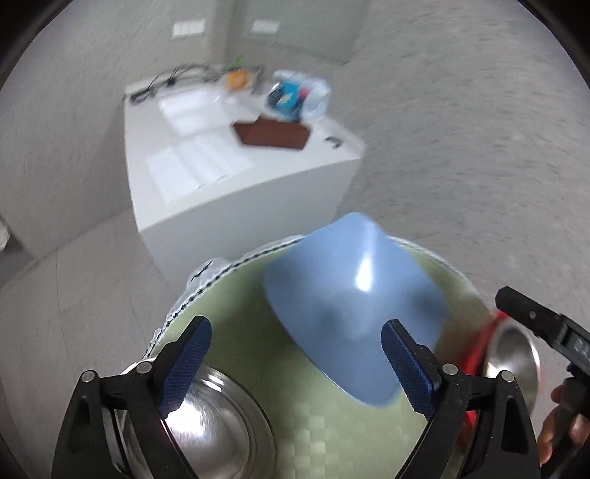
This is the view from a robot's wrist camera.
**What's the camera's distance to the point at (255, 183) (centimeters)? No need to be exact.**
The camera is 54 centimeters from the point at (255, 183).

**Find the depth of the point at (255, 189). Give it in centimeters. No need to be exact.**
Roughly 55 centimeters.

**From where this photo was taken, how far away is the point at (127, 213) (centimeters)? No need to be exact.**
Looks like 112 centimeters.

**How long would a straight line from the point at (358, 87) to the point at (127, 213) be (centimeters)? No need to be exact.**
Best guess: 137 centimeters.

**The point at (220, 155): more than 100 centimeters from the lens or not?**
No.

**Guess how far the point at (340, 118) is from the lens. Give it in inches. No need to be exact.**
Approximately 23 inches.

